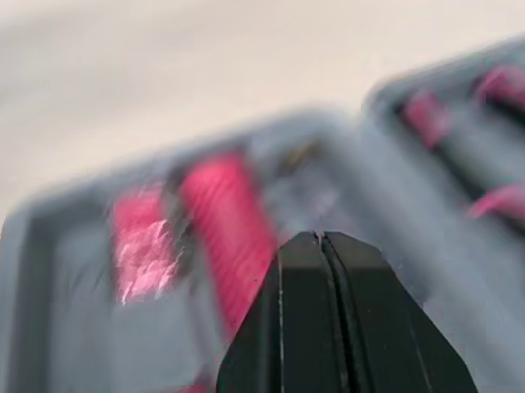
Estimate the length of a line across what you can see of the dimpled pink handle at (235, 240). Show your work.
Physical span ≈ 2.2 cm
Edges: (206, 251), (270, 229)
Apparent span = sqrt((270 - 206)^2 + (251 - 229)^2) = 68 px
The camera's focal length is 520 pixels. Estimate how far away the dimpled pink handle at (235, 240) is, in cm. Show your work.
Depth = focal length * physical span / apparent span = 520 * 2.2 / 68 = 16.8 cm
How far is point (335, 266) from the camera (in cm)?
8.0
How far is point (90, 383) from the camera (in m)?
0.139
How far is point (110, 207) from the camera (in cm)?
17.9
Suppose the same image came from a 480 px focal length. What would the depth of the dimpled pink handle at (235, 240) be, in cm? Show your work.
Depth = focal length * physical span / apparent span = 480 * 2.2 / 68 = 15.5 cm
